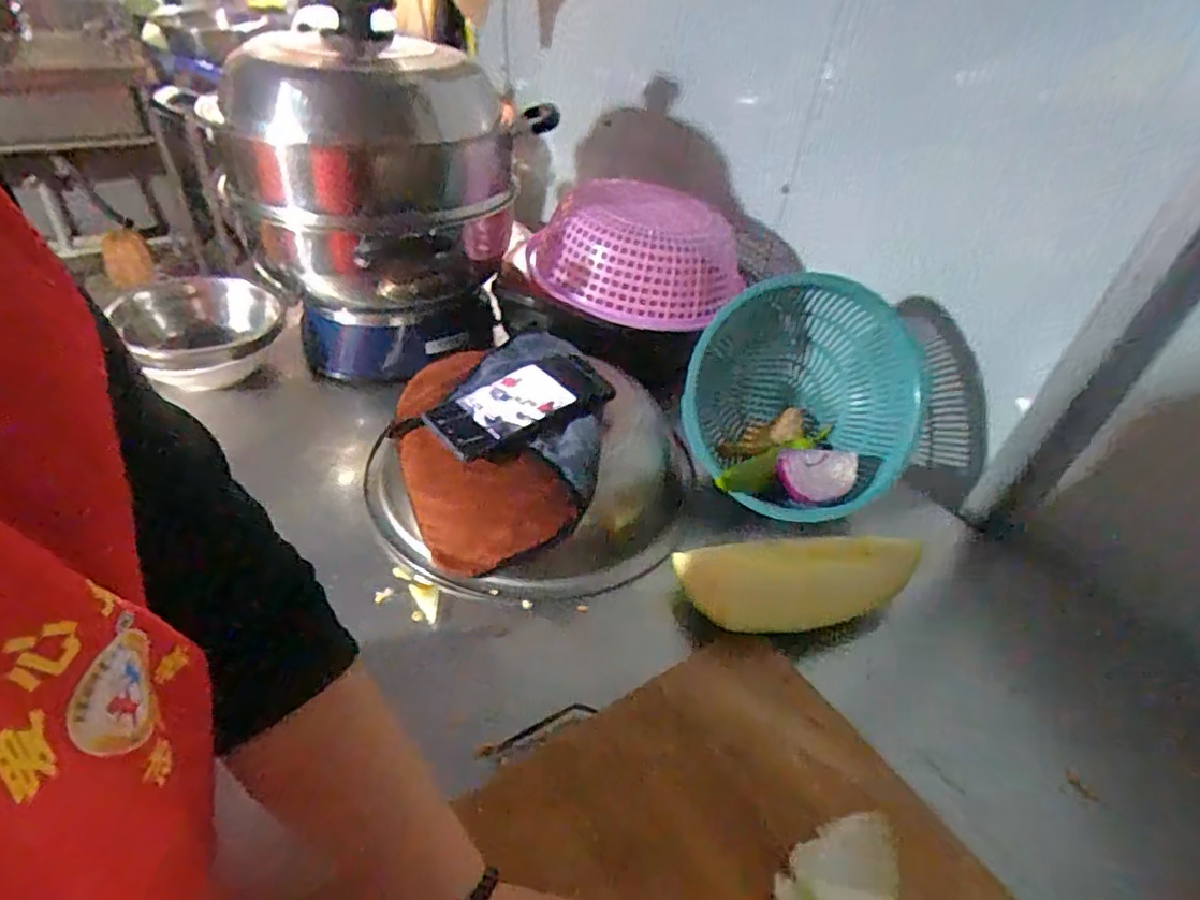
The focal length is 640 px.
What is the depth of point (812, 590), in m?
0.597
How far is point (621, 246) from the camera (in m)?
0.816
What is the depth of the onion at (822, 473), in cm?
71.1
